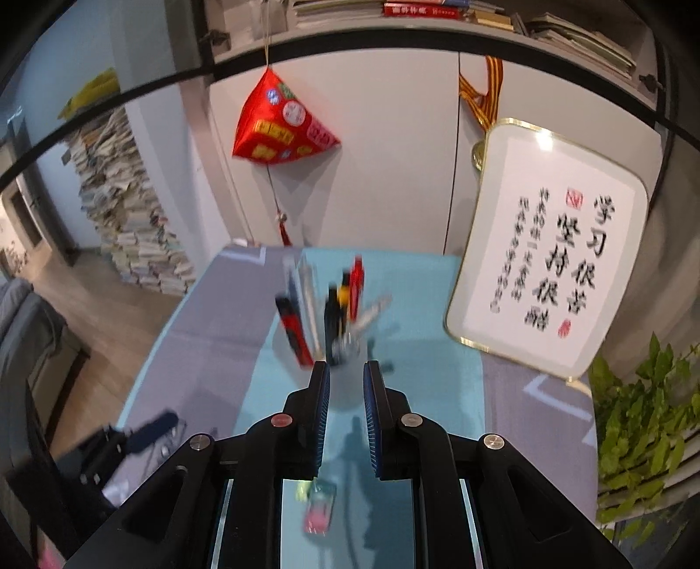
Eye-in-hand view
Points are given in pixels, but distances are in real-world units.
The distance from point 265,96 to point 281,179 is 22.8 centimeters.
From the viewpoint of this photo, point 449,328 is 28.8 centimeters away.
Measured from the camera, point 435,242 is 60.1 centimeters away.
